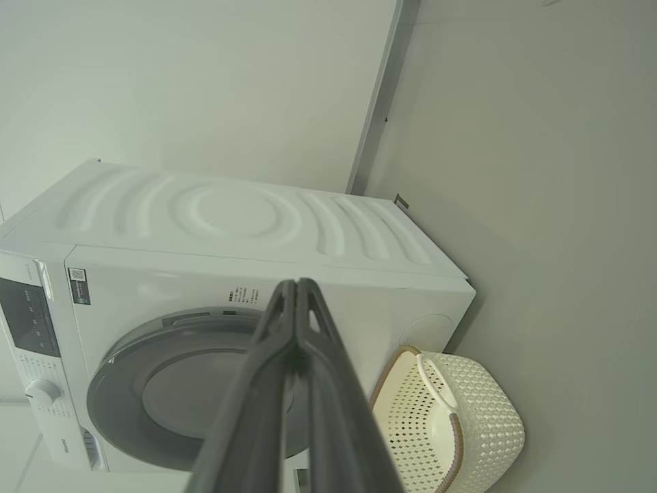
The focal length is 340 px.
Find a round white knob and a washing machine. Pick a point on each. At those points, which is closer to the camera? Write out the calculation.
Round white knob: at (43, 392), depth ≈ 59.4 cm
Washing machine: at (137, 264), depth ≈ 49.7 cm
Compare the depths: 49.7 < 59.4
Answer: washing machine
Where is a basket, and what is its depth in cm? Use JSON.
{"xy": [466, 423], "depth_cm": 47.8}
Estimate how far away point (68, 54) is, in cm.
88.4
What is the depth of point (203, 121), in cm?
102.4
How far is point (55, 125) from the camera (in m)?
0.96
